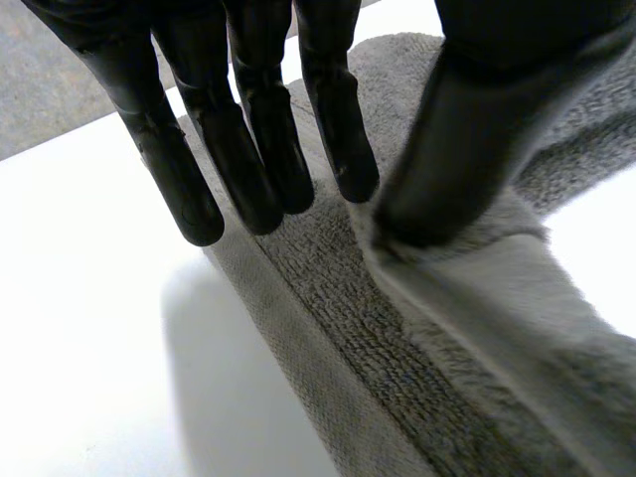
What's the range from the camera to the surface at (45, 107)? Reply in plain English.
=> Seen from the camera, the surface at (45, 107) lies at a depth of 57.4 centimetres.
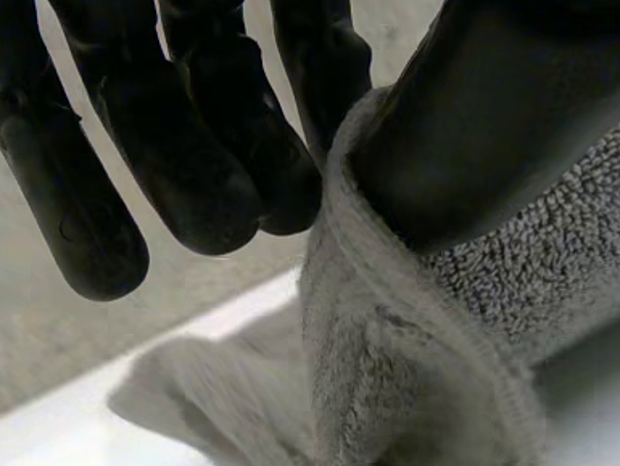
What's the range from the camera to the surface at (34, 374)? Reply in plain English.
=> Seen from the camera, the surface at (34, 374) lies at a depth of 51.9 centimetres.
